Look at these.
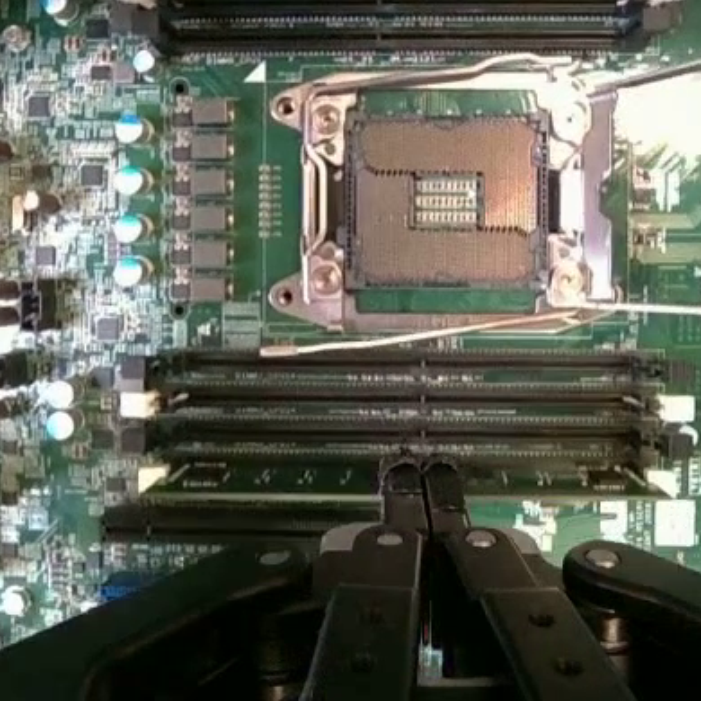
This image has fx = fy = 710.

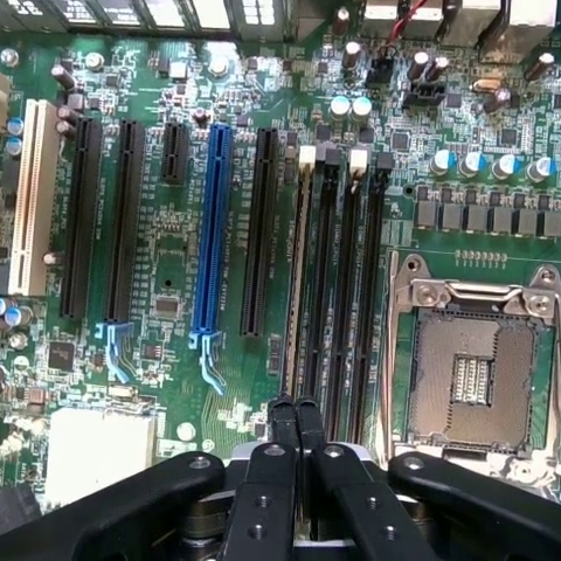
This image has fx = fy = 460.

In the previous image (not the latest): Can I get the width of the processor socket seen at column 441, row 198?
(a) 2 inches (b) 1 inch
a
